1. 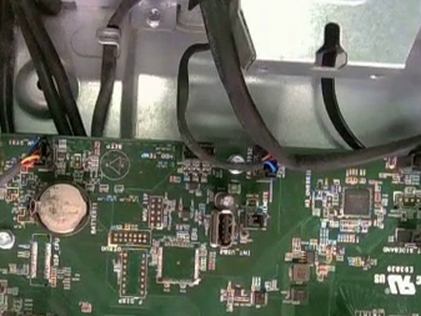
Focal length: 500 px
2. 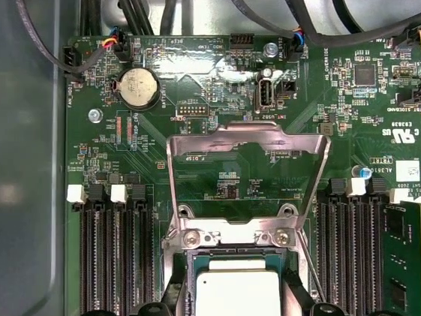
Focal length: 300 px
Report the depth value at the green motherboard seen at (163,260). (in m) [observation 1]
0.202 meters

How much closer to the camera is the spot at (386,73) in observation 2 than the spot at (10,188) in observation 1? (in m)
0.034 meters

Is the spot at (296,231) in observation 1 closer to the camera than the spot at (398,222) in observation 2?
no

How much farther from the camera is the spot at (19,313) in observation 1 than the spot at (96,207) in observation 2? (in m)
0.049 meters

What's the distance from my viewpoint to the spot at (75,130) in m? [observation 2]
0.158 meters

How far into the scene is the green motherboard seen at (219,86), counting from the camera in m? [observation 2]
0.160 meters

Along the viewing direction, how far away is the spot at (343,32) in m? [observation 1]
0.135 meters

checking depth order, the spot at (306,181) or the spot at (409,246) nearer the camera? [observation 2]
the spot at (409,246)

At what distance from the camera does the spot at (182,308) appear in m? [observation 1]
0.201 meters

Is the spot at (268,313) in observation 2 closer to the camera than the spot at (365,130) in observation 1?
yes

